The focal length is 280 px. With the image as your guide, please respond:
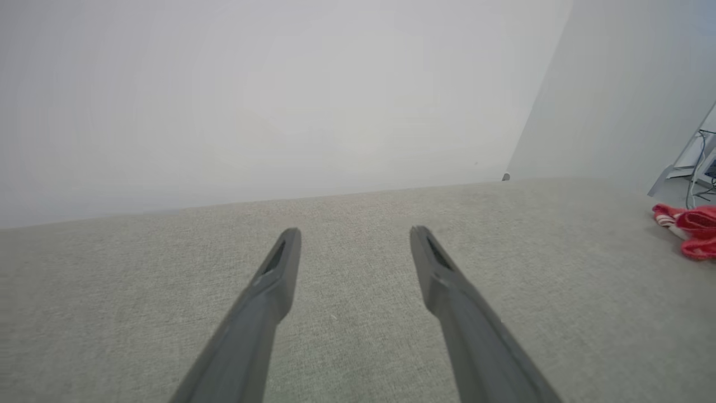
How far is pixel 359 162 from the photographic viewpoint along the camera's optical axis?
0.534 meters

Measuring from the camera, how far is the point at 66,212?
38.5 cm

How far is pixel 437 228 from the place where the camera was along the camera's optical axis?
27.7 cm

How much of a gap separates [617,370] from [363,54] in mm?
464

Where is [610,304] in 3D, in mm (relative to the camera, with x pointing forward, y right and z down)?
(205, 196, 88)

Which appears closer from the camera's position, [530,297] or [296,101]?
[530,297]

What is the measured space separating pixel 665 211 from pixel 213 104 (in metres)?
0.614

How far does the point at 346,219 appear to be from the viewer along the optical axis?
290 millimetres

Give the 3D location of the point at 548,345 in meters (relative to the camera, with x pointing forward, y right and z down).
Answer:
(0.177, 0.126, 0.102)

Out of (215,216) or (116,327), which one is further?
(215,216)

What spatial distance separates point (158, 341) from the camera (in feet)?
0.566

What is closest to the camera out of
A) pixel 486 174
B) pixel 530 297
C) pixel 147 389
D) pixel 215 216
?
pixel 147 389

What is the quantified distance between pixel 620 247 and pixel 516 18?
459 millimetres

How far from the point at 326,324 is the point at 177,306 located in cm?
11.1

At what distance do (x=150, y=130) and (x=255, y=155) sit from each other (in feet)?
0.484

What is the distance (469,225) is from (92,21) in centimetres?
49.1

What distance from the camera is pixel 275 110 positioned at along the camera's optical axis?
0.433 m

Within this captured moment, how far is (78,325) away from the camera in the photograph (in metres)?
0.179

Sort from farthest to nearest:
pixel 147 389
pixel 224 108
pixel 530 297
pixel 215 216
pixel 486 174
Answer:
pixel 486 174, pixel 224 108, pixel 215 216, pixel 530 297, pixel 147 389

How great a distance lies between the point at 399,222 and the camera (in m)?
0.286

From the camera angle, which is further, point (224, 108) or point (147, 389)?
point (224, 108)

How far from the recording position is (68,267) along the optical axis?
0.742 feet

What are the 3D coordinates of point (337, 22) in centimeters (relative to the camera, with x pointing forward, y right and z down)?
(40.3, -3.2, -25.2)
